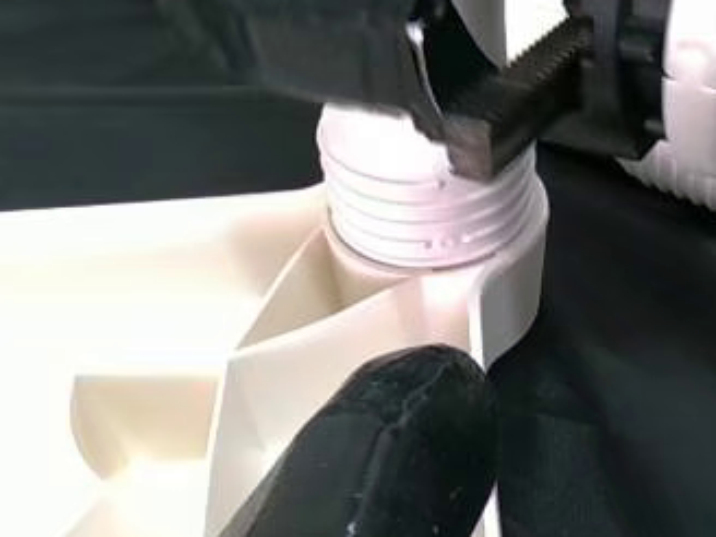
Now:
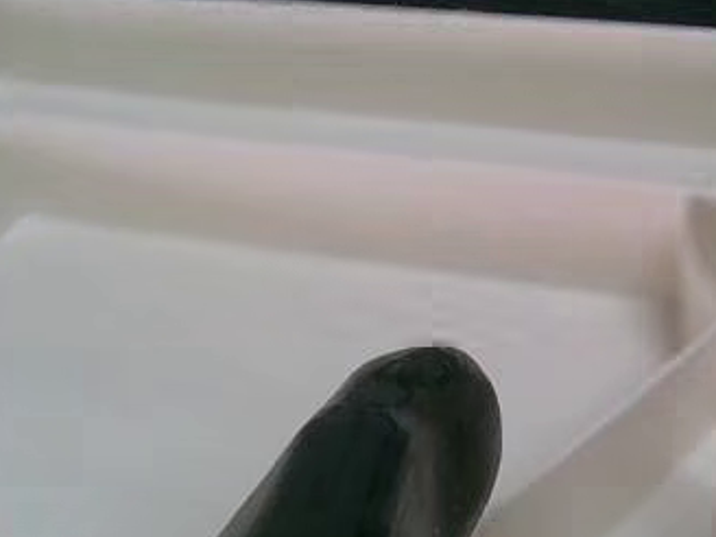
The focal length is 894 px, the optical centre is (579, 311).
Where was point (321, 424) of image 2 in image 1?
on the gripper
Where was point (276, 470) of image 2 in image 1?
on the gripper
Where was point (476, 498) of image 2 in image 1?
on the gripper
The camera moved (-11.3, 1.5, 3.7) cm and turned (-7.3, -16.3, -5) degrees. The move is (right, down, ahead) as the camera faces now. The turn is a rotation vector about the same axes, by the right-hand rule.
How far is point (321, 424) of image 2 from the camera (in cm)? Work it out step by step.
Match in image 1: it moves with the camera, so can't triangulate
Estimated depth: about 7.8 cm
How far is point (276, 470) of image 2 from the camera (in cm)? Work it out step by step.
Match in image 1: it moves with the camera, so can't triangulate
Estimated depth: about 7.5 cm
